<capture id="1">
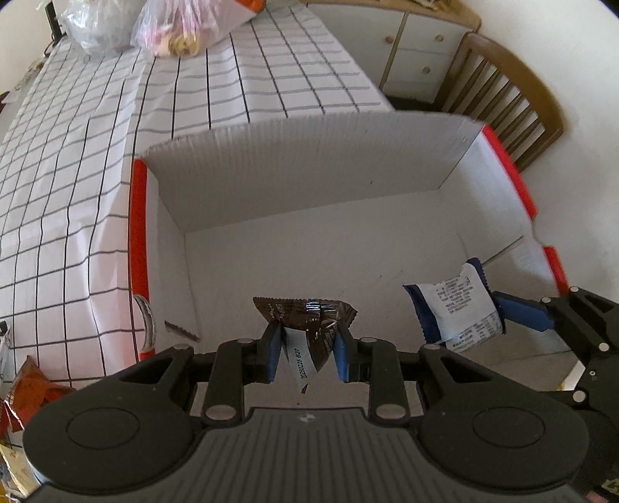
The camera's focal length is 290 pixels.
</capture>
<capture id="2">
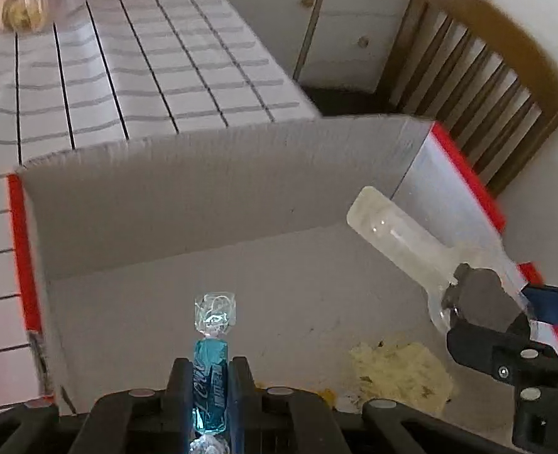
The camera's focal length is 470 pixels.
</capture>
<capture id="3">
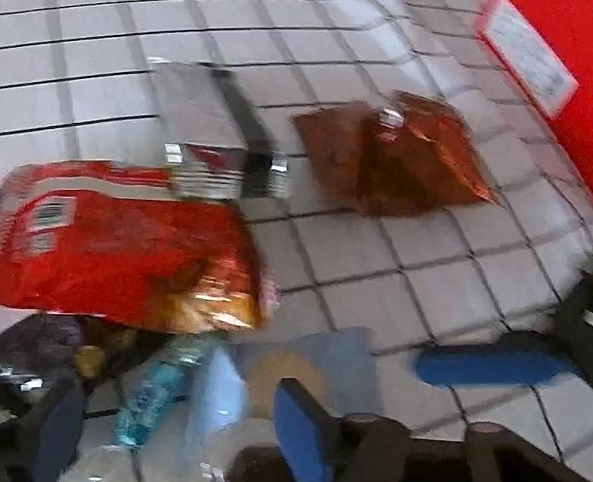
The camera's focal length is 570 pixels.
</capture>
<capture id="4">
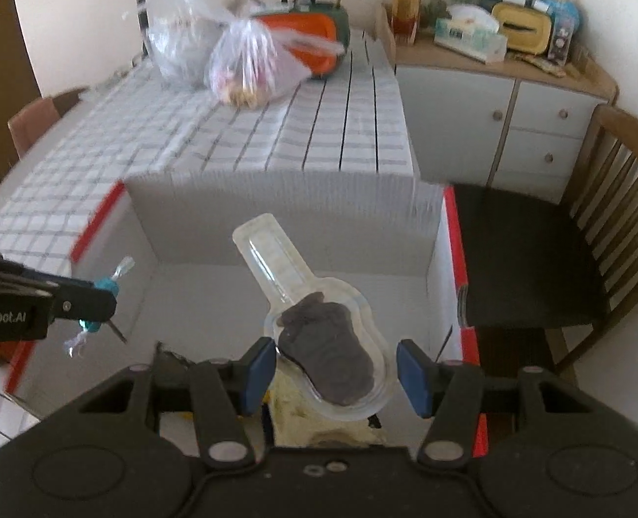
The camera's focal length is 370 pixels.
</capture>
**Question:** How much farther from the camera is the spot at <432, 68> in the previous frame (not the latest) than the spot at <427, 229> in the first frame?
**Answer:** 100 millimeters.

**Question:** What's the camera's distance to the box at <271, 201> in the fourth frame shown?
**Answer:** 289 millimeters.

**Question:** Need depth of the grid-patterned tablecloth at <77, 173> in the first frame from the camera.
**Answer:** 264 millimeters.

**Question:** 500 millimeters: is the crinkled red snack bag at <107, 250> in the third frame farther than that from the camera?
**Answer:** No.

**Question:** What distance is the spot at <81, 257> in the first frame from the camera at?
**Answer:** 227 millimeters.

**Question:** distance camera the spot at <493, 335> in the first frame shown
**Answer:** 163 millimeters.

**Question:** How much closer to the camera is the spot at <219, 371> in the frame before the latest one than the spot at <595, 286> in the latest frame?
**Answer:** 479 millimeters.

